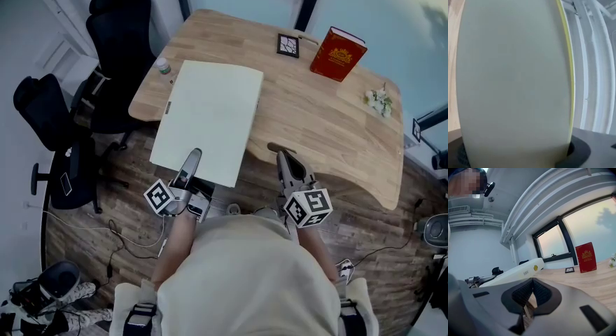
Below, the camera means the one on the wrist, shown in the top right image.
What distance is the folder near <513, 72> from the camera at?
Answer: Around 5.6 cm.
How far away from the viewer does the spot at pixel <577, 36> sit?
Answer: I'd say 120.6 cm.
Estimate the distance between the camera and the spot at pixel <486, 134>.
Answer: About 5.5 cm.
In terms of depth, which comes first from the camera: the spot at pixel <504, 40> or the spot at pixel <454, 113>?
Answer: The spot at pixel <504, 40> is closest.
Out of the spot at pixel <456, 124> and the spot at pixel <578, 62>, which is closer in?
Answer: It's the spot at pixel <456, 124>.
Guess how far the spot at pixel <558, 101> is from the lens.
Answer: It's roughly 6.4 cm from the lens.
